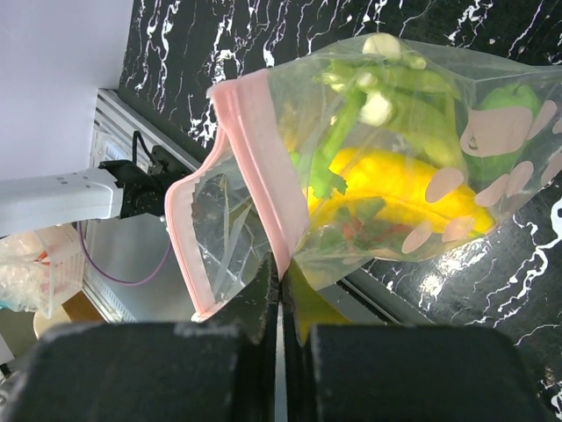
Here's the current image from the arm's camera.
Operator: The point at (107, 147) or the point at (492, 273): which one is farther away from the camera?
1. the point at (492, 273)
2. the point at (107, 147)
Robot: 2
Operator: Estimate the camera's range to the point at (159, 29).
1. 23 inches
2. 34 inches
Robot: 1
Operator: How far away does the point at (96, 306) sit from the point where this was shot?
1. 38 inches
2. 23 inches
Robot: 1
